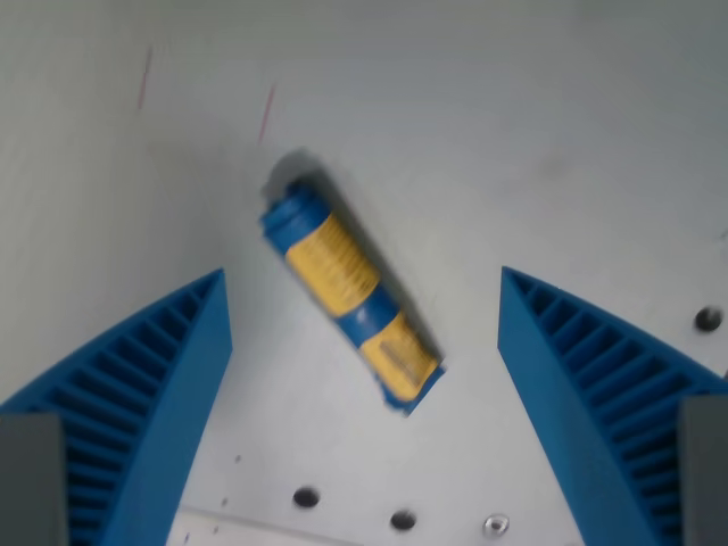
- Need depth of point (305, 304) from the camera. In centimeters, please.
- 41.5 cm.
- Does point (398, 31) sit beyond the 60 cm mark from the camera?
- No.
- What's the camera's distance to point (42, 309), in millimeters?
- 411 mm.
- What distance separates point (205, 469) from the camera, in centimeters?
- 46.0 cm.
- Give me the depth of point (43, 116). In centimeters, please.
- 36.7 cm.
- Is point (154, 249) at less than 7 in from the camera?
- No.
